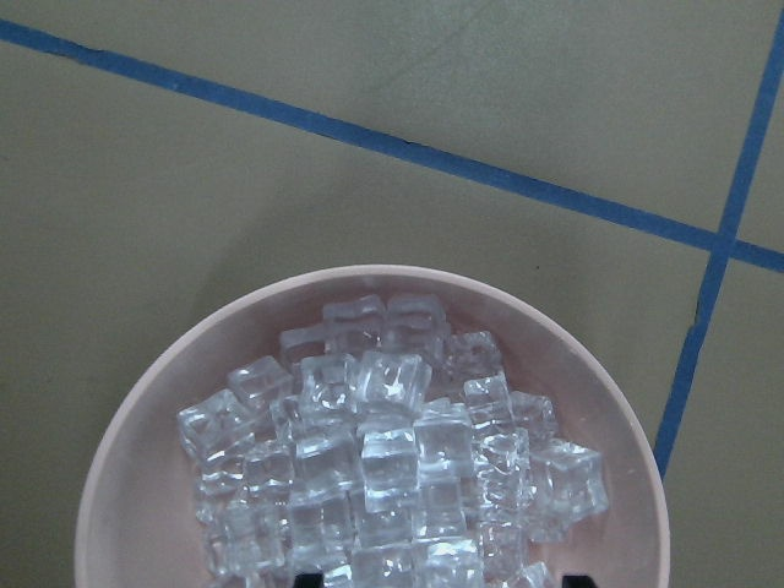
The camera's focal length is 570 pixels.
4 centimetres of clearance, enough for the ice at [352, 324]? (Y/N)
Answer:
Y
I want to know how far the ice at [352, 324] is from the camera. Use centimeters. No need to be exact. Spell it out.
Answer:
Twenty-three centimetres
